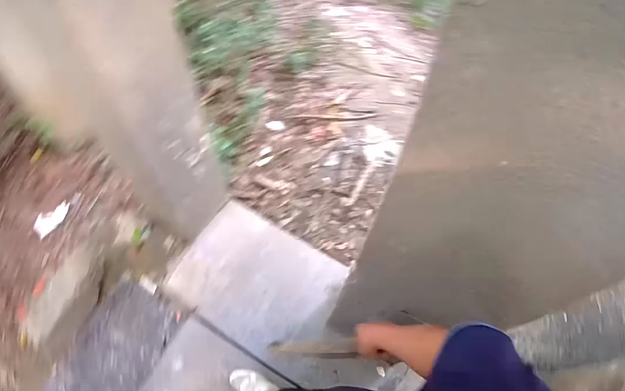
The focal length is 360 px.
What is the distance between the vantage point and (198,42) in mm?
2021

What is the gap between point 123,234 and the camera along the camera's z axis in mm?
1520

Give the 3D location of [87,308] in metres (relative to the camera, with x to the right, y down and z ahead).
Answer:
(-0.987, 0.483, 1.296)

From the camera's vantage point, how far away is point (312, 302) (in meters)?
1.404

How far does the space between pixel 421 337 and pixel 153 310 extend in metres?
1.204

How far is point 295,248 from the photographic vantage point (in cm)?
150.9

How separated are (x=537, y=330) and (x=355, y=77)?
1.941m

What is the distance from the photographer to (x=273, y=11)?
97.22 inches

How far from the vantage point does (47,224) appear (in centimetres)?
148.9

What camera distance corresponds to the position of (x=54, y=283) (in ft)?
3.700

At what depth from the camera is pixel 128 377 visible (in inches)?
47.46

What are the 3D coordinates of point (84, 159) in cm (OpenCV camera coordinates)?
(-121.5, -22.8, 164.5)

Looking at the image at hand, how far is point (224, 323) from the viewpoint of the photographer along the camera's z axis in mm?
1329

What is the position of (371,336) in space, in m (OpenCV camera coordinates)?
(0.110, 0.249, 0.604)

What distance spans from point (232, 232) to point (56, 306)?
0.836 metres

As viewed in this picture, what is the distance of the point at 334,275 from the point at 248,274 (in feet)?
1.209
